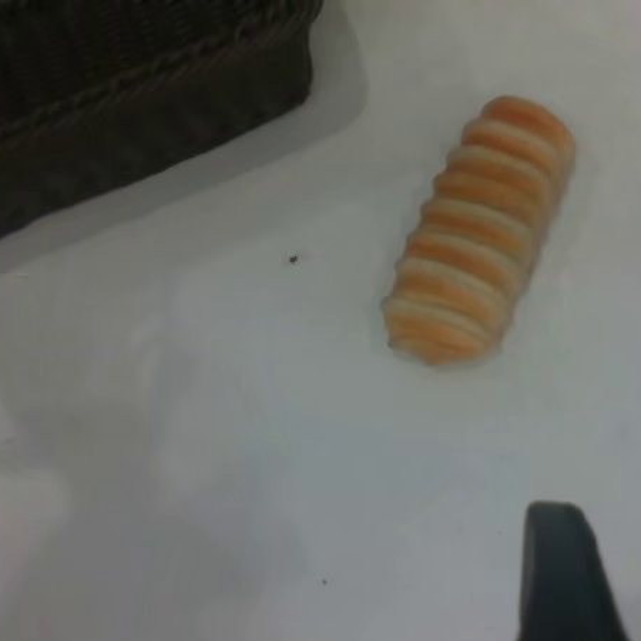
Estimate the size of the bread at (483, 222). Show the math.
Physical span ≈ 14.4 cm
Edge pixels: (423, 361), (536, 104)
Span in pixels = sqrt((536 - 423)^2 + (361 - 104)^2) = 281 px
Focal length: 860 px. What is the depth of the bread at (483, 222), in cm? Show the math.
Distance from the camera = focal length * physical span / span in pixels = 860 * 14.4 / 281 = 44.1 cm
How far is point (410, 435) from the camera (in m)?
0.44
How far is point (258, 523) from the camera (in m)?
0.44
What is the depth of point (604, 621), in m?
0.09
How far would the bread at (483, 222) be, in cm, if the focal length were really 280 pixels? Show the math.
Distance from the camera = focal length * physical span / span in pixels = 280 * 14.4 / 281 = 14.3 cm
